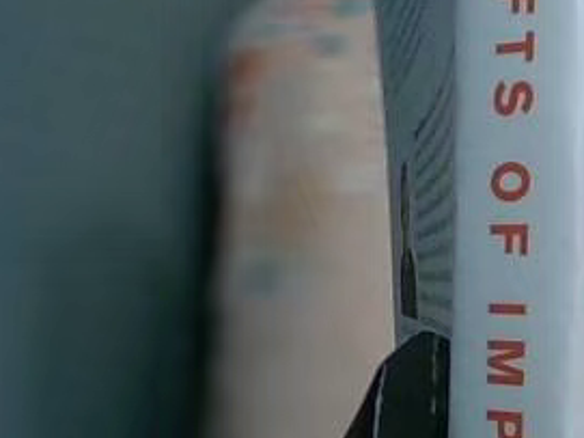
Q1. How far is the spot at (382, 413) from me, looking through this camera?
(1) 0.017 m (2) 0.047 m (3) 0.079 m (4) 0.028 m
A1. (3) 0.079 m

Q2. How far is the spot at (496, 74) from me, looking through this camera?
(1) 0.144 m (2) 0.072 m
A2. (2) 0.072 m

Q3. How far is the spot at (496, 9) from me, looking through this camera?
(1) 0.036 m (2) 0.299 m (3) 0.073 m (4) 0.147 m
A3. (3) 0.073 m

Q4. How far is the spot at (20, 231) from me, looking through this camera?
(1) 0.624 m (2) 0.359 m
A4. (2) 0.359 m

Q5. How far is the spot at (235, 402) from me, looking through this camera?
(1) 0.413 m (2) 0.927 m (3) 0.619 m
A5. (1) 0.413 m

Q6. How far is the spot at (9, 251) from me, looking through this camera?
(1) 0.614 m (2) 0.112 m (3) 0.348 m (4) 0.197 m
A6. (3) 0.348 m

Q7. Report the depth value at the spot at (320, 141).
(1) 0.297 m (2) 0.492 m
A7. (2) 0.492 m

